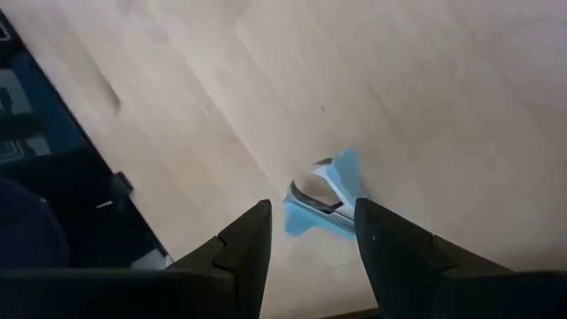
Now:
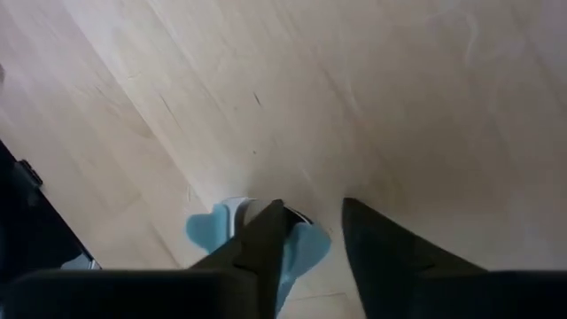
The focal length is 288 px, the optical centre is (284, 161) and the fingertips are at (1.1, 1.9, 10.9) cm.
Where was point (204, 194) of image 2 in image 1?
[275, 183]
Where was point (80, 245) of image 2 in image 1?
[155, 242]
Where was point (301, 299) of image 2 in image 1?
[345, 265]
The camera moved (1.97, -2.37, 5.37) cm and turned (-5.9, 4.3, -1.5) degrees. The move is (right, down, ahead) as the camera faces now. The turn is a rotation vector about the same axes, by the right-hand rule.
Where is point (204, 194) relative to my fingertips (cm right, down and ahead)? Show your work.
Same point in image 1: (275, 183)
Lens distortion: small
Corrected for the turn = (275, 183) rotated by (5.9, -4.3, 1.5) degrees = (253, 153)
Parallax in x = 253 − 204 = 49 px
Pixels from centre = 253 − 284 = -31 px
Depth = (focal length × move right − pixels from centre × move ahead) / parallax = (288 × 1.97 − (-31) × 5.37) / 49 = (567.36 − (-166.47)) / 49 = 733.83 / 49 = 15.0 cm
Right of the camera = (x − centre x) × depth / focal length = (204 − 284) × 15.0 / 288 = -4.2 cm
Down from the camera = (y − centre y) × depth / focal length = (194 − 161) × 15.0 / 288 = 1.7 cm
From the fingertips = (right, down, depth) − fingertips = (-4.2, 1.7, 15.0) − (1.1, 1.9, 10.9) = (-5.3, -0.2, 4.1) cm
Between the fingers? no
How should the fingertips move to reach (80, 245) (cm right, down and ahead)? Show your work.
Same point in image 1: (155, 242)
Lens distortion: small
Corrected for the turn = (155, 242) rotated by (5.9, -4.3, 1.5) degrees = (130, 209)
Parallax in x = 130 − 80 = 50 px
Pixels from centre = 130 − 284 = -154 px
Depth = (focal length × move right − pixels from centre × move ahead) / parallax = (288 × 1.97 − (-154) × 5.37) / 50 = (567.36 − (-826.98)) / 50 = 1394.34 / 50 = 27.9 cm
Right of the camera ≈ -20.1 cm
Down from the camera ≈ 8.1 cm
From the fingertips = (right, down, depth) − fingertips = (-20.1, 8.1, 27.9) − (1.1, 1.9, 10.9) = (-21.2, 6.2, 17.0) cm
Between the fingers? no
